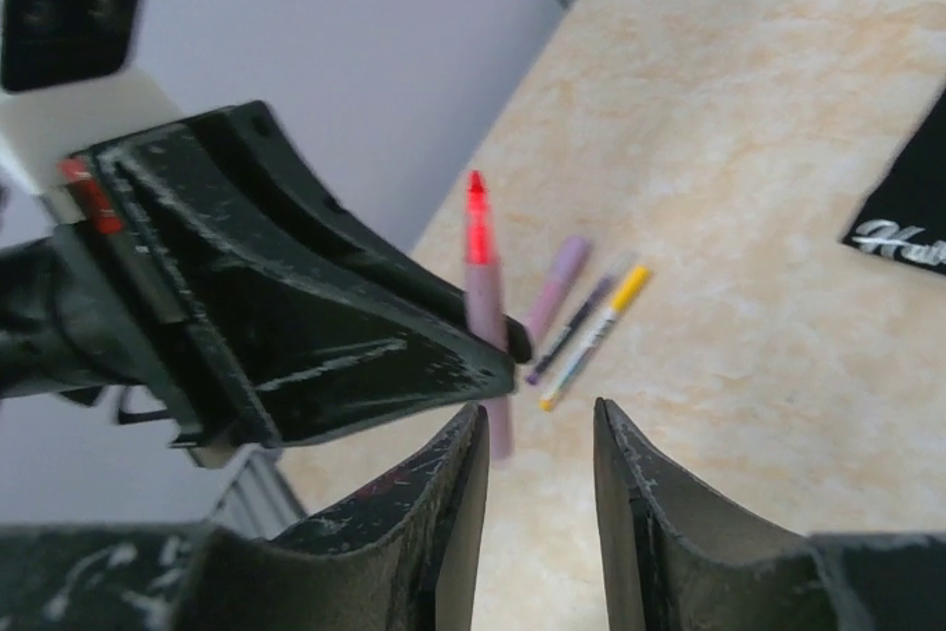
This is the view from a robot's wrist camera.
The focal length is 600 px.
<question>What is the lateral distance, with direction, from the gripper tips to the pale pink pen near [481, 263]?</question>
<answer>17 mm left</answer>
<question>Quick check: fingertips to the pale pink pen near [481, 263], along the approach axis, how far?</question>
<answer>43 mm</answer>
